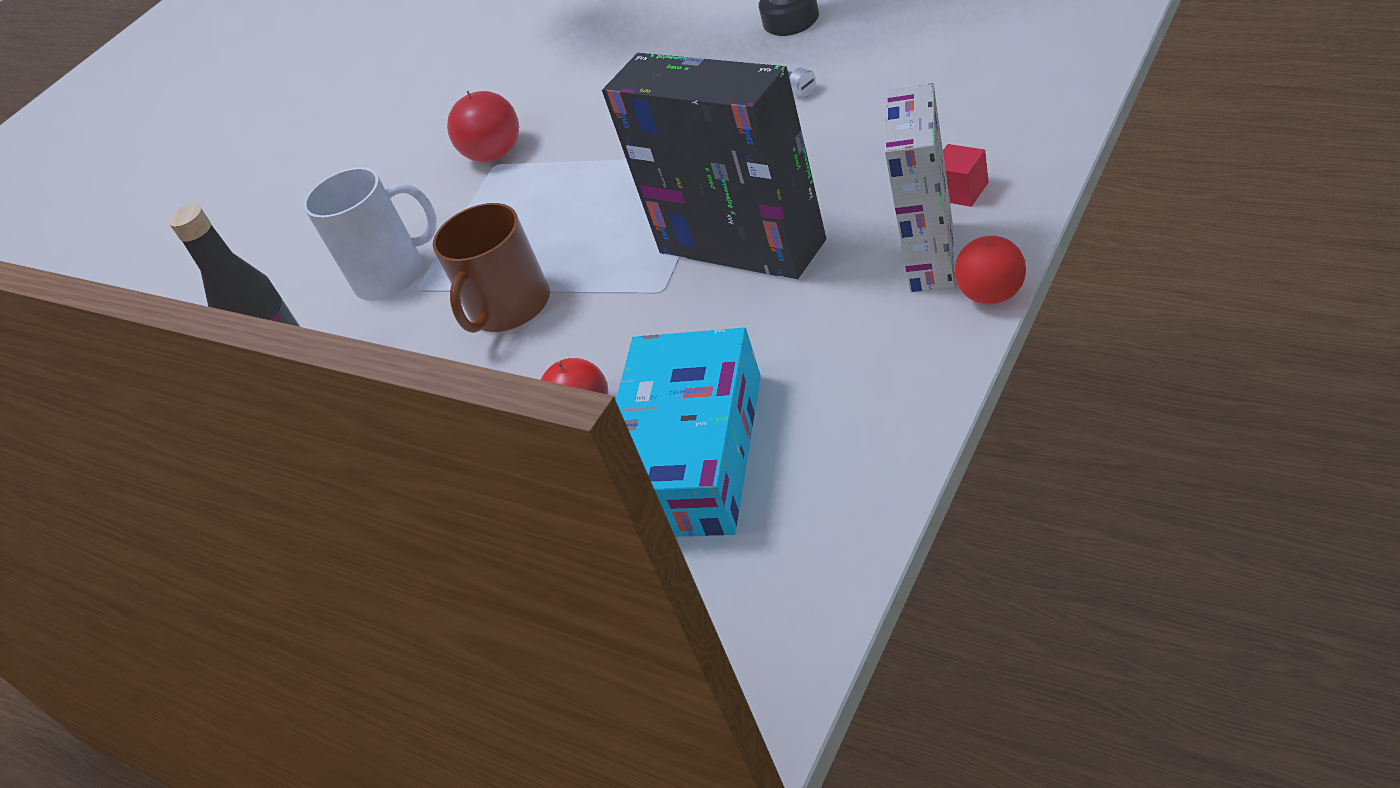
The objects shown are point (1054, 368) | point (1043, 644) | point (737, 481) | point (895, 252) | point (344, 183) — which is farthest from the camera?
point (1054, 368)

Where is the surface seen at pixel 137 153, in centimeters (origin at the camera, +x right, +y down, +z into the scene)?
(-77.9, -33.3, 169.4)

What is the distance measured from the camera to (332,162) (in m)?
1.538

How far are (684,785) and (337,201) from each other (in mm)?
792

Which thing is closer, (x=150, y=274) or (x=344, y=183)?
(x=344, y=183)

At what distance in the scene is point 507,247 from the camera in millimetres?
1157

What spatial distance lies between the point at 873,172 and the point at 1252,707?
100.1 centimetres

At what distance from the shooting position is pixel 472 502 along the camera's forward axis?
599mm

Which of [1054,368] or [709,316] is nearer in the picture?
[709,316]

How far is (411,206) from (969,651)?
3.501 ft

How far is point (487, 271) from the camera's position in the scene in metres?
1.159

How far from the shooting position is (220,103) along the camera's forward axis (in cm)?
173.8

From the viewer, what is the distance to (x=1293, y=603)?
179.4 centimetres

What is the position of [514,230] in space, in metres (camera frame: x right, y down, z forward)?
(-0.176, -0.155, 1.162)

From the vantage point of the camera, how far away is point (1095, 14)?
52.63 inches

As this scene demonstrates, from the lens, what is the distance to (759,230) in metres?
1.128

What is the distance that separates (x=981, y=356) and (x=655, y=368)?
274mm

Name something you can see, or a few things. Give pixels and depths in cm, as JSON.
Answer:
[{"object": "box", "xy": [718, 161], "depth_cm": 108.8}]
